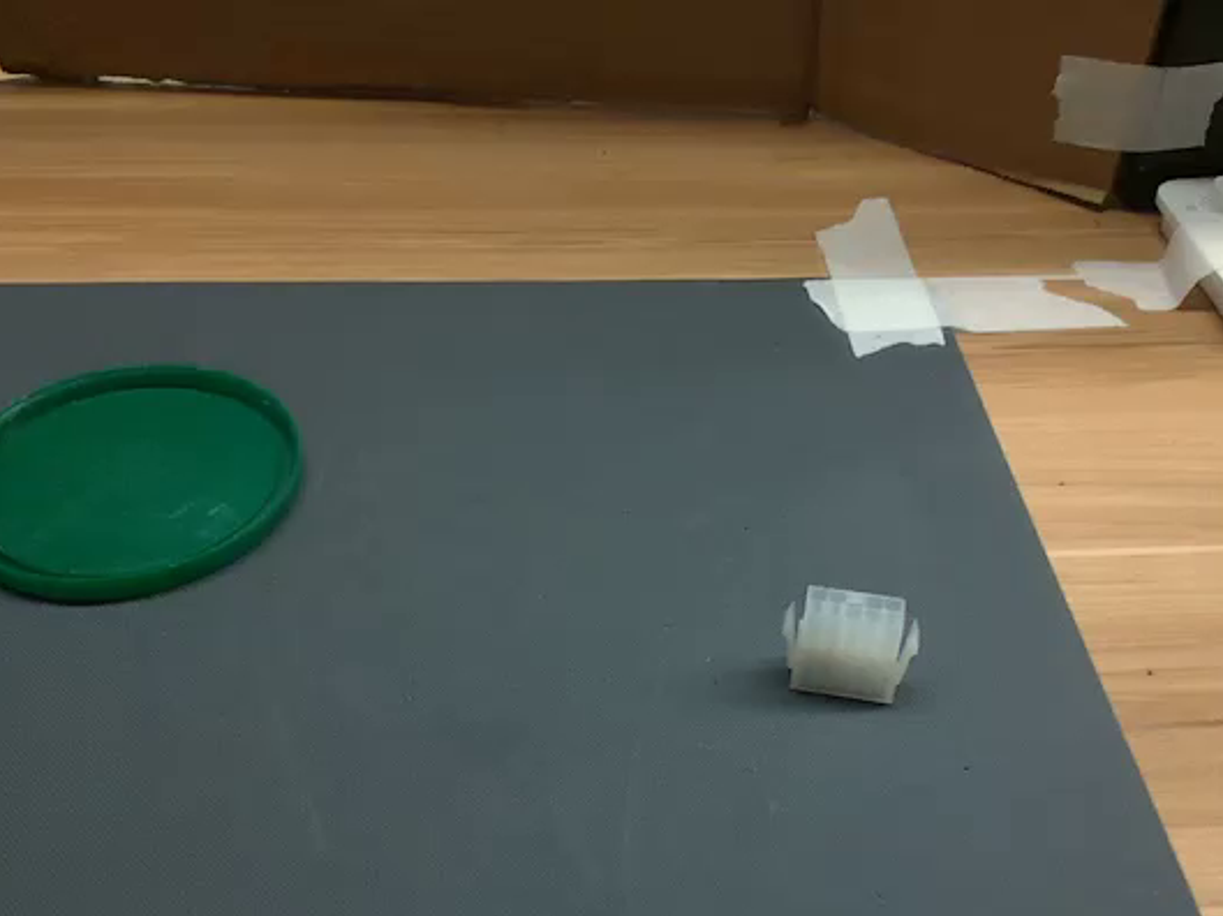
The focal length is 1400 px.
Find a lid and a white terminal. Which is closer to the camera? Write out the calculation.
Lid: at (119, 484), depth ≈ 36.9 cm
White terminal: at (849, 648), depth ≈ 32.1 cm
Compare the depths: 32.1 < 36.9
Answer: white terminal
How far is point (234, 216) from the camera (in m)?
0.482
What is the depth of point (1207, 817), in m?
0.312
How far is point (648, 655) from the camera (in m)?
0.338
